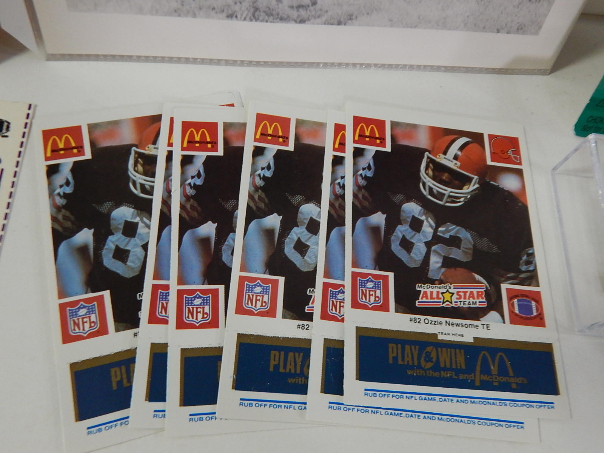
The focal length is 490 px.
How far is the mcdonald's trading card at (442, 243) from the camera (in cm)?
18.3
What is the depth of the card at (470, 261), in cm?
18.3
